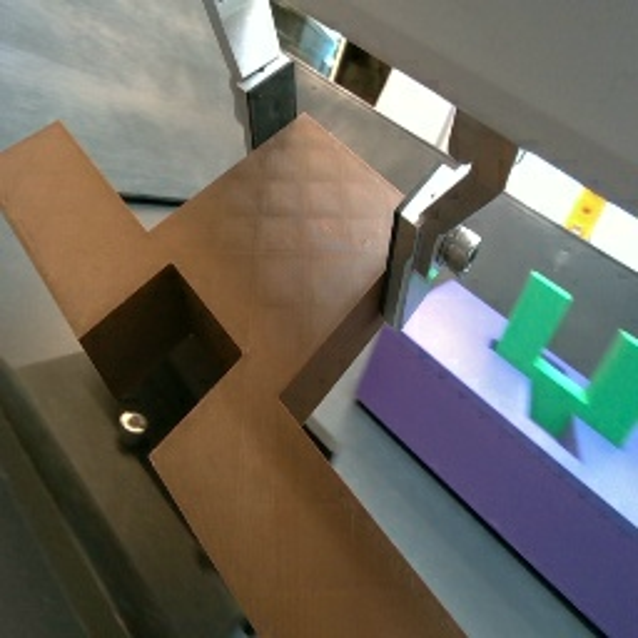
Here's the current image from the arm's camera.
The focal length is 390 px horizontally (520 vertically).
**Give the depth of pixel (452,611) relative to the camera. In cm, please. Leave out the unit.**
18.5

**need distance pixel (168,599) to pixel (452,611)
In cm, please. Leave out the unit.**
13.3

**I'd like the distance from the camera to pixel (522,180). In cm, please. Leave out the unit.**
54.5

